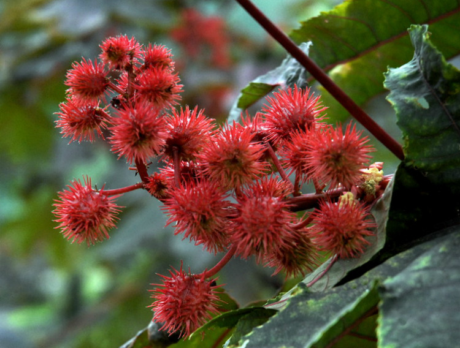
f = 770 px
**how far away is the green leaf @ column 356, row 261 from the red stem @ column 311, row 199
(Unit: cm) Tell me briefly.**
Somewhere around 3.6 centimeters.

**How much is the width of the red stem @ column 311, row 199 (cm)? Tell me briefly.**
The red stem @ column 311, row 199: about 0.6 centimeters.

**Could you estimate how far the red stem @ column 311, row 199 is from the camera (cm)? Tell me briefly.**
35.6 centimeters, roughly.

